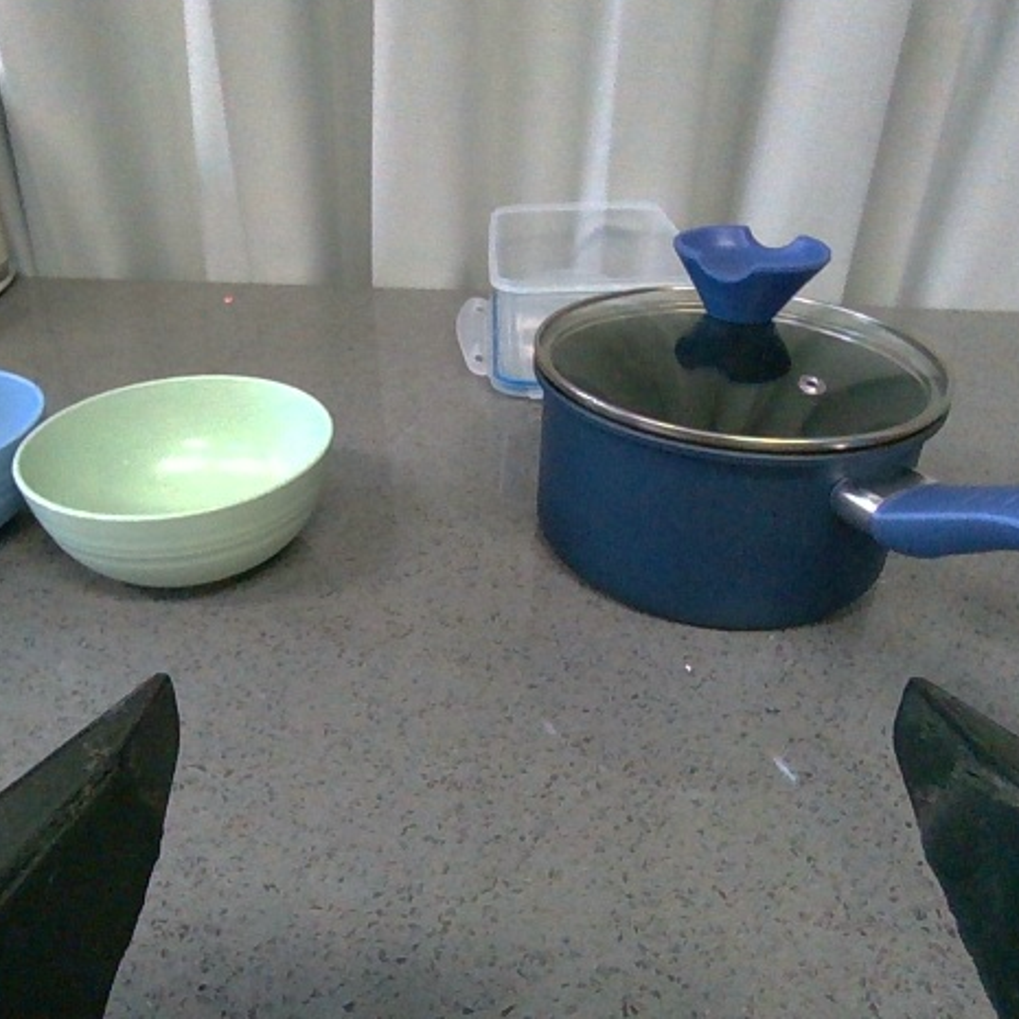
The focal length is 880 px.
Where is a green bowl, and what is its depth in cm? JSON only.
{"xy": [172, 483], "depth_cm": 42.9}
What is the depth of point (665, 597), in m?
0.352
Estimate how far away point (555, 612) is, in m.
0.363
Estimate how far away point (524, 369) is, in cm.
54.1
